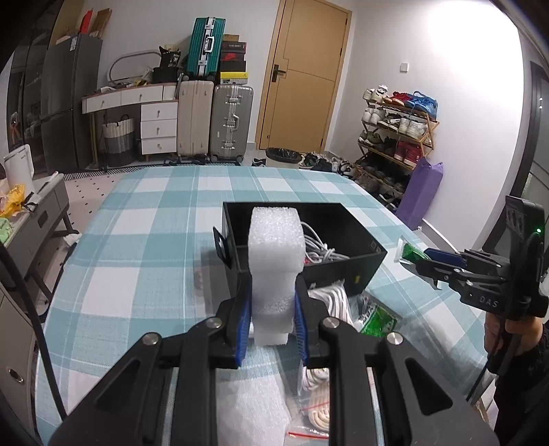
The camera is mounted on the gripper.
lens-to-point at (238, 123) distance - 1.7 m
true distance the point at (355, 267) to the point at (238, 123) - 1.8 m
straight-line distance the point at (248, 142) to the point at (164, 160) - 1.0 m
